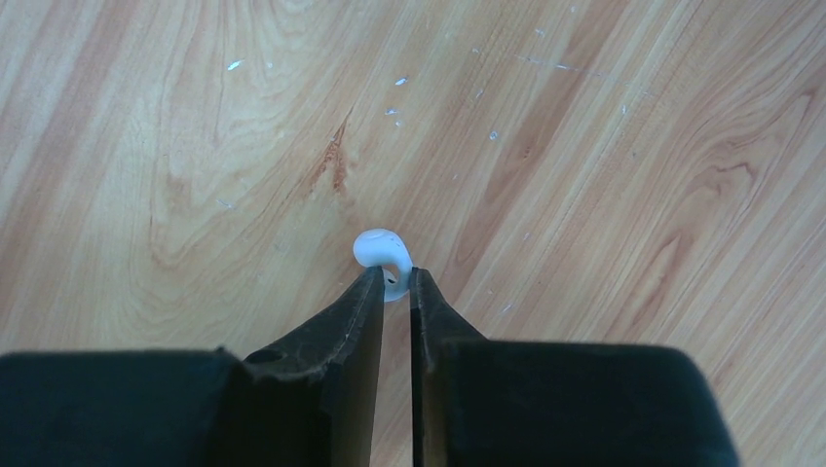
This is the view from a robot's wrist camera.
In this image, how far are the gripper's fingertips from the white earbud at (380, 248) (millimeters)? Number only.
13
